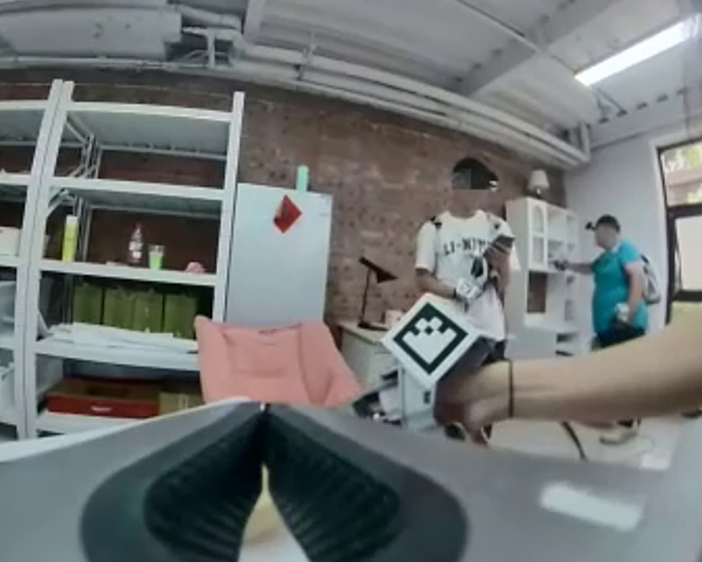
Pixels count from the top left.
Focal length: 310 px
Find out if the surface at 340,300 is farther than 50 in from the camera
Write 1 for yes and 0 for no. 1
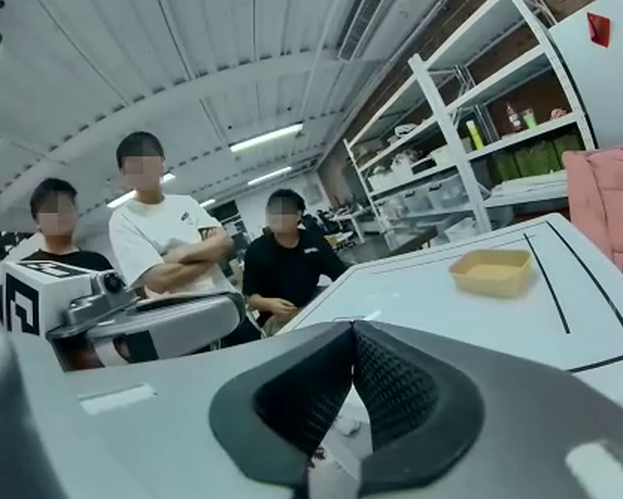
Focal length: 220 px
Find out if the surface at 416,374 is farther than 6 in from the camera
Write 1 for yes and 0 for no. 0
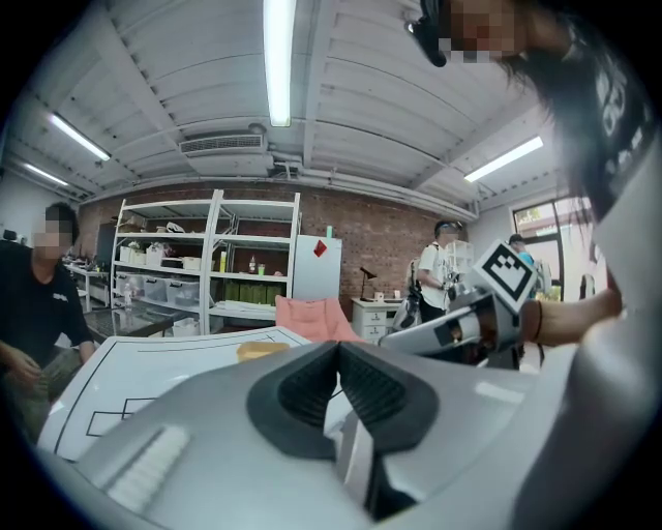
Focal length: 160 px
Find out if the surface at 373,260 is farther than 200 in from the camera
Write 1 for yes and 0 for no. 0
